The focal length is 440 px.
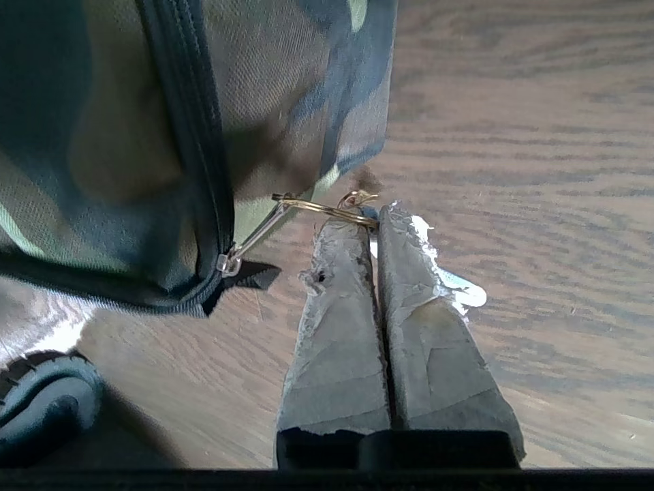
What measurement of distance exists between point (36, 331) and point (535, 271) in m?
0.71

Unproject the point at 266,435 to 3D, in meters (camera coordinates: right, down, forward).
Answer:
(-0.070, 0.220, 0.508)

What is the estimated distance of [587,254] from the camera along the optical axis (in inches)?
9.62

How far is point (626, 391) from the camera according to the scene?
0.27 m

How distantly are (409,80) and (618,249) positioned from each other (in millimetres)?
147

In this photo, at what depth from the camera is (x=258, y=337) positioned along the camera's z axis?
16.51 inches

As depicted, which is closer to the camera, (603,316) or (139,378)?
(603,316)

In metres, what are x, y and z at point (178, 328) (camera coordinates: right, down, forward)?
(-0.160, 0.089, 0.474)

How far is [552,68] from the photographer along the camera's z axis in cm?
21.1

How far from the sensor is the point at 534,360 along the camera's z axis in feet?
0.96

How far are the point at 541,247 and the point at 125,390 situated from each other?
1.936 ft

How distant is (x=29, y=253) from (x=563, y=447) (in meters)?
0.36

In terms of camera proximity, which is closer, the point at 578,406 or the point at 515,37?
the point at 515,37

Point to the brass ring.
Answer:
[334,212]

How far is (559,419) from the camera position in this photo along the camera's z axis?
12.03 inches

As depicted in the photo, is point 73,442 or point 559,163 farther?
point 73,442

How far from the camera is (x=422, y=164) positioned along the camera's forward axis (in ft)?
0.87

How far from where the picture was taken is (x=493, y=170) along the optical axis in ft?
0.81
